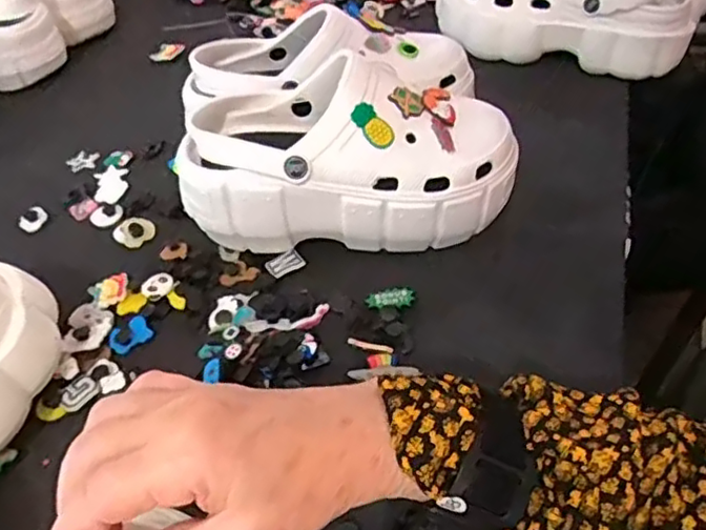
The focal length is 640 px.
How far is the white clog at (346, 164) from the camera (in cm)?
48.9
